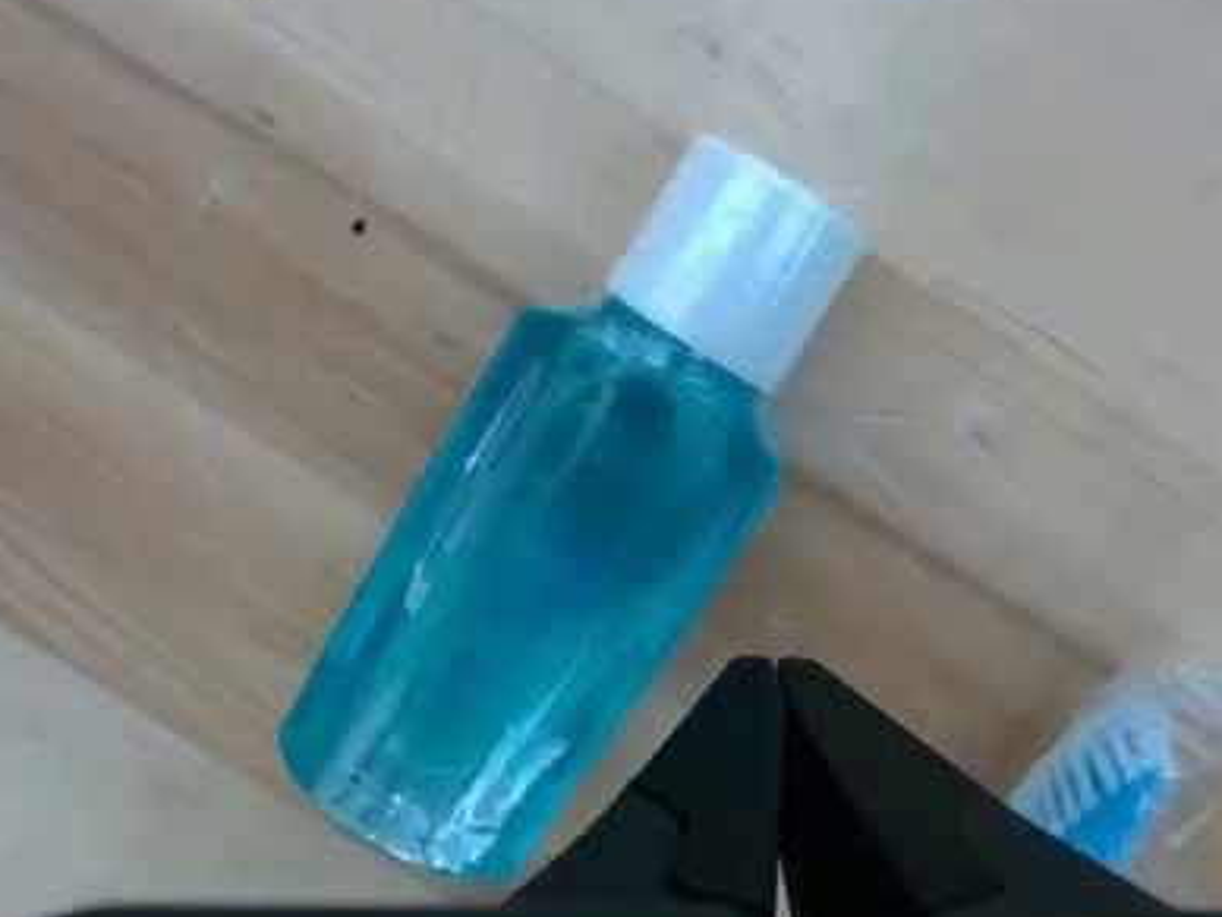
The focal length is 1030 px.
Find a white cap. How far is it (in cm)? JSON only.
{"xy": [735, 263], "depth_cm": 10.9}
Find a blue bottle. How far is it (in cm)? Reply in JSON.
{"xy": [603, 474], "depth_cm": 11.4}
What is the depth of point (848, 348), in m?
0.126
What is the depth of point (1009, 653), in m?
0.131
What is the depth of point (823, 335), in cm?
12.6
